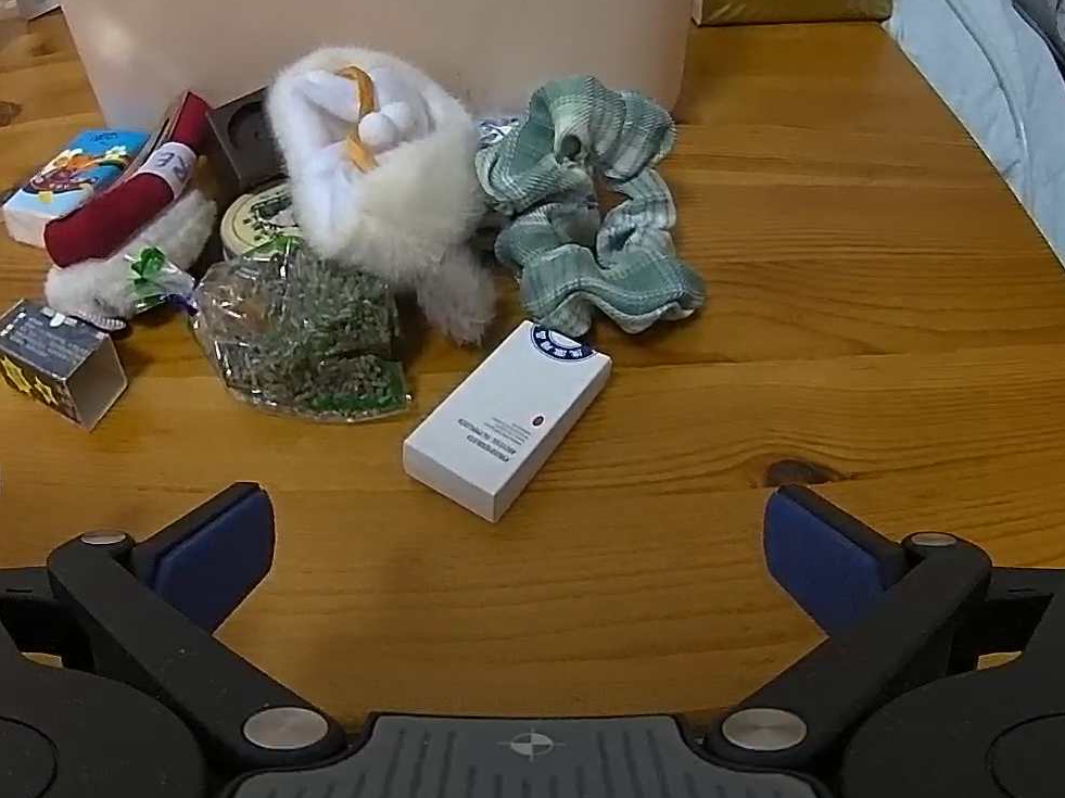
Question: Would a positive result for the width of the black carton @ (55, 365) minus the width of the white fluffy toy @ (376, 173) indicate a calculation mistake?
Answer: yes

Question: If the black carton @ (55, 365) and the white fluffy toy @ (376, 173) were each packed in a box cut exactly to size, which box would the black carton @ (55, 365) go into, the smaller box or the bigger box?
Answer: the smaller box

